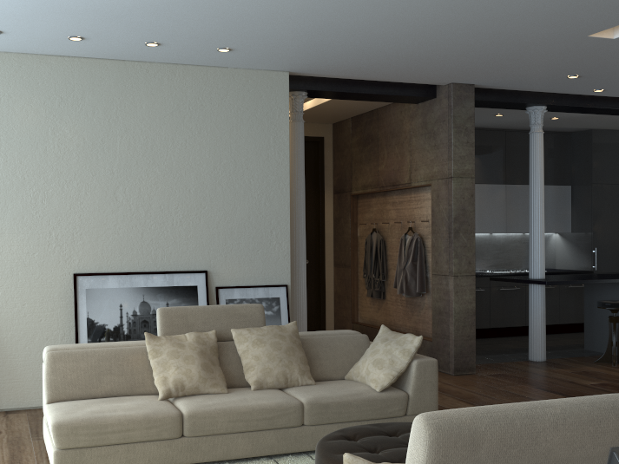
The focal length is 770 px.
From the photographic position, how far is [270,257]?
7194 millimetres

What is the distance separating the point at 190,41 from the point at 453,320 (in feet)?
12.8

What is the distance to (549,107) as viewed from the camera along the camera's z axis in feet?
29.4

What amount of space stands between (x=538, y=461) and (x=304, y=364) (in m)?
3.26

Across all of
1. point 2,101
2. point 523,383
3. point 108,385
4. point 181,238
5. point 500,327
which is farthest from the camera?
point 500,327

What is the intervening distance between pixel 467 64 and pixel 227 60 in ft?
7.21

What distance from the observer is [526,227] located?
11604mm

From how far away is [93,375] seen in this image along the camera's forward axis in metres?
4.95

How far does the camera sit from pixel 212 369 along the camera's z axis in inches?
202

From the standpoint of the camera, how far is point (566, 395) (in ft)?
22.9

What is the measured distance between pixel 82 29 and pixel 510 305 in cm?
739

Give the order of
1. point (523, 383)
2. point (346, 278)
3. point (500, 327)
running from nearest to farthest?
point (523, 383), point (346, 278), point (500, 327)

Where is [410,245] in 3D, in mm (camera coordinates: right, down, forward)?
(1128, 148, 8731)

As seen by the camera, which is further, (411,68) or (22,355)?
(411,68)

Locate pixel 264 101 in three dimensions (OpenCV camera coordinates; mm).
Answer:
(-423, -1212, 7187)

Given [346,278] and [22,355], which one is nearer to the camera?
[22,355]

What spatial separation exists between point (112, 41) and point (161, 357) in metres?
2.62

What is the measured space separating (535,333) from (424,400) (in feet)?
13.2

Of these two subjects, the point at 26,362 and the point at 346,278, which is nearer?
the point at 26,362

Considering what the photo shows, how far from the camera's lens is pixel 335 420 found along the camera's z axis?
5.01m

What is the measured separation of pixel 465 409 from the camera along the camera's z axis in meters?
2.15

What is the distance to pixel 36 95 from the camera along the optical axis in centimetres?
640

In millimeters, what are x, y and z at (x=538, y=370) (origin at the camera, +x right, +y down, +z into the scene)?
(2415, 1469, 8248)
